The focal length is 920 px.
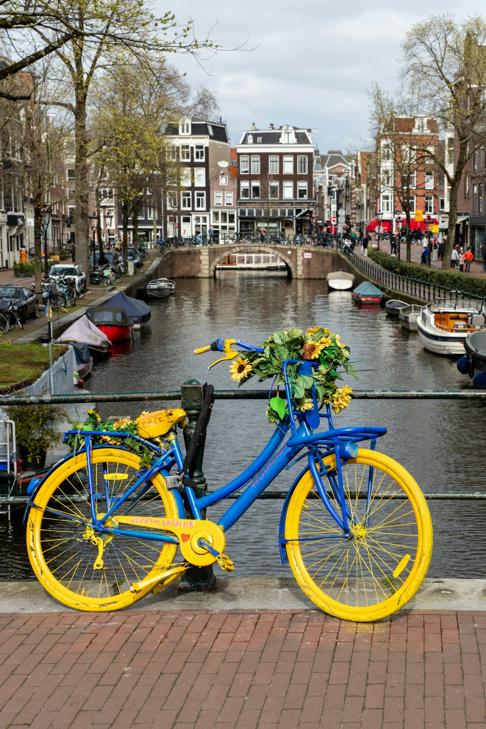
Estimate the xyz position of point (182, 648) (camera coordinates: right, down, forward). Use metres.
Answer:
(-0.26, 1.22, 3.98)

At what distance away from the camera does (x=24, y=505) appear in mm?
12359

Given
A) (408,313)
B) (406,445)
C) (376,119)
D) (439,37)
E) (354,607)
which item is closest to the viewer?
(354,607)

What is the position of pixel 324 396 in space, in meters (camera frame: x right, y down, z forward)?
(0.38, 0.15, 4.33)

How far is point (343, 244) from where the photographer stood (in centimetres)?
6806

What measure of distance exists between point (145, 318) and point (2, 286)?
21.5 feet

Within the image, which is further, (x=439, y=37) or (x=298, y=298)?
(x=298, y=298)

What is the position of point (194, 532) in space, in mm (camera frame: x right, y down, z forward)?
(-230, 797, 4383)

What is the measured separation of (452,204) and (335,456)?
4482 centimetres

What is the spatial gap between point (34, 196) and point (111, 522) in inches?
1208

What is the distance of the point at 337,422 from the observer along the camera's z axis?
62.3ft

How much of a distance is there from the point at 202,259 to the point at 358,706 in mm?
70935

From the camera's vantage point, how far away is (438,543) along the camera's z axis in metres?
12.2

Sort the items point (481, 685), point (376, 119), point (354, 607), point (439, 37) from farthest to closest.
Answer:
point (376, 119)
point (439, 37)
point (354, 607)
point (481, 685)

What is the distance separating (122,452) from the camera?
4.46 meters

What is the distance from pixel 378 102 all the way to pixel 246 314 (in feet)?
57.7

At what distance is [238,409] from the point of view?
21156 millimetres

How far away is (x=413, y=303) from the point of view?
133 feet

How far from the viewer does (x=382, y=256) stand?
57.8 meters

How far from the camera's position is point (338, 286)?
192ft

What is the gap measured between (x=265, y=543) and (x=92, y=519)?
25.3 feet

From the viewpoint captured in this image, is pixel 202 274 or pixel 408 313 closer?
pixel 408 313

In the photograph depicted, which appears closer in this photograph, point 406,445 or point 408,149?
point 406,445
